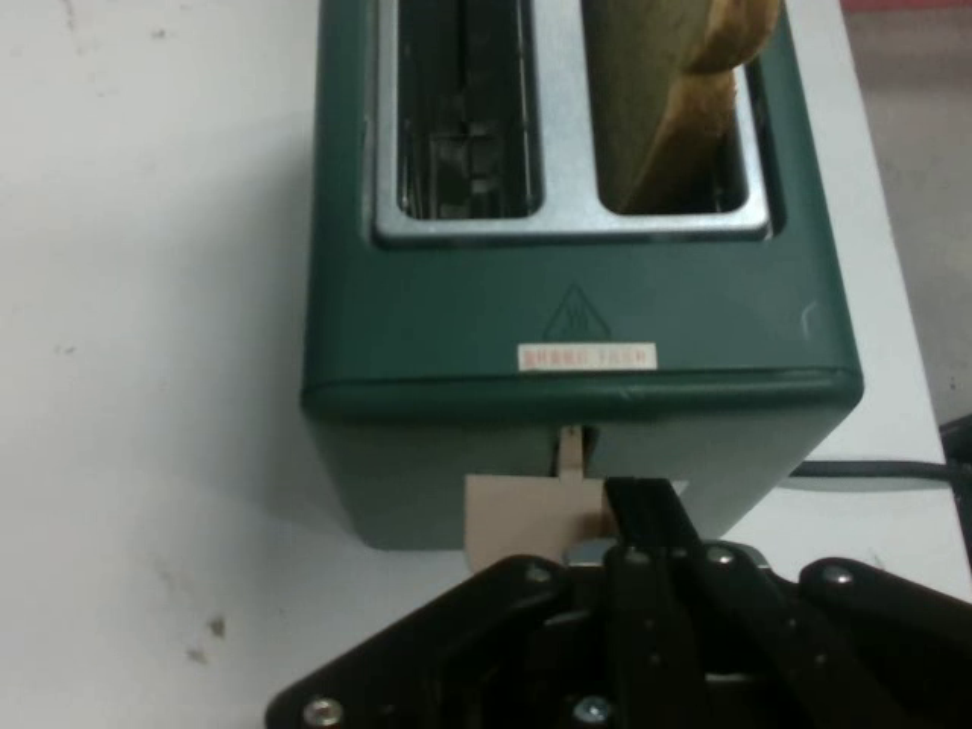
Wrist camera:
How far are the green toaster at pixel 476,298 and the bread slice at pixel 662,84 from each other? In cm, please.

7.6

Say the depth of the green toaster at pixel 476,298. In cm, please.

20.5

